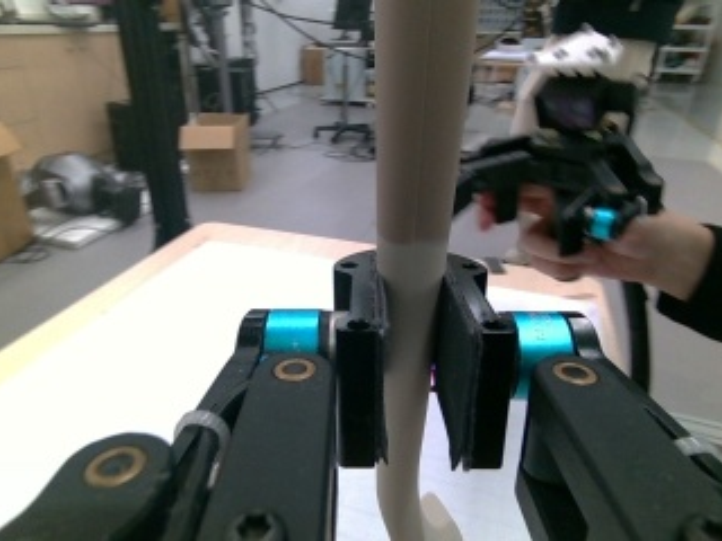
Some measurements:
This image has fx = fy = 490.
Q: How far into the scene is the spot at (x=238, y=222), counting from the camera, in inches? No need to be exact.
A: Roughly 92 in
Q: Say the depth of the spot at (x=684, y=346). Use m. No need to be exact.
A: Roughly 1.55 m
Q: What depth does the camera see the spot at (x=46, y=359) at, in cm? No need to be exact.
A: Roughly 44 cm
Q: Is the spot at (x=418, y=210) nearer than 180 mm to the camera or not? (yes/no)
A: Yes
